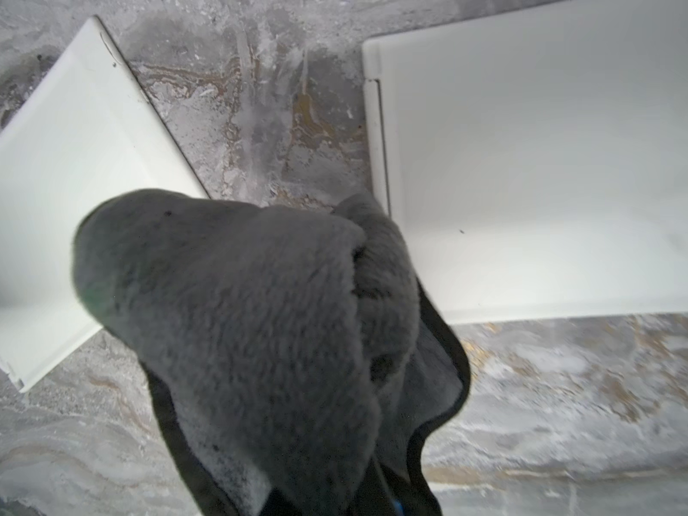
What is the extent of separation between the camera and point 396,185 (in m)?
0.173

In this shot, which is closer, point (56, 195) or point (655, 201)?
point (655, 201)

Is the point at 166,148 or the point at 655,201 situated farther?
the point at 166,148

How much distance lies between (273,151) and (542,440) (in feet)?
0.808

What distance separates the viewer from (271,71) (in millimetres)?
175

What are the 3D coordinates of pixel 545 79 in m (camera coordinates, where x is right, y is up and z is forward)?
(0.104, 0.087, 0.153)

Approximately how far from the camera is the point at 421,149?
0.167m

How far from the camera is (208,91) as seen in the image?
0.182 meters

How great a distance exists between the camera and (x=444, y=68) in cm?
15.9

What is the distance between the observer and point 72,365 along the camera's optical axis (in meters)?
0.230

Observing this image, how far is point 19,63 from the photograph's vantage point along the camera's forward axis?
19.5 cm

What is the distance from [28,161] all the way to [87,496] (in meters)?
0.269

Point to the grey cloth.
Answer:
[243, 312]

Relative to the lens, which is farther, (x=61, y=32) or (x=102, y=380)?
(x=102, y=380)

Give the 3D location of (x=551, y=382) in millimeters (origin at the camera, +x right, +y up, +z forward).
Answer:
(130, -73, 187)

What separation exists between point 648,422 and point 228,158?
11.85 inches

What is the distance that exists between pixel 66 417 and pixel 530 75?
409 mm

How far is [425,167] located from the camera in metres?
0.168
